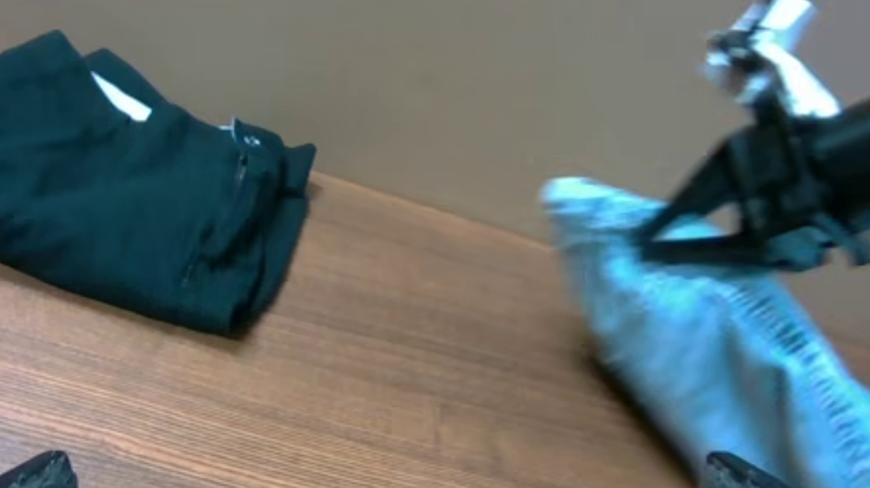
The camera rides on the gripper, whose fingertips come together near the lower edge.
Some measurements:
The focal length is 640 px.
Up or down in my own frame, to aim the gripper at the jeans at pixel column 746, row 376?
Down
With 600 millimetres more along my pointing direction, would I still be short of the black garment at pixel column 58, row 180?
No
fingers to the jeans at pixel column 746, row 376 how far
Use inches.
12.4 inches
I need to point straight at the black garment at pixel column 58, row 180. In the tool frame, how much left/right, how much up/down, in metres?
Left by 0.225 metres and down by 0.067 metres
